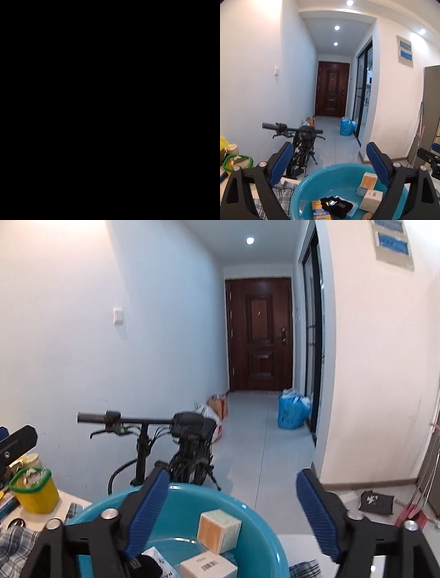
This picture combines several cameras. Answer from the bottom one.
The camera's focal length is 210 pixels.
Relative to the camera, the spot at 244,317 sits at a depth of 144.9 inches.
Of the blue basin at 266,530 and the table at 304,544, the one nearer the lens is the blue basin.
The spot at 262,289 lies at roughly 135.6 inches from the camera.
Comparing the spot at 89,309 with the spot at 346,434, the object at greater depth is the spot at 346,434.
The z-distance from the camera to the spot at 386,454 is 45.9 inches.
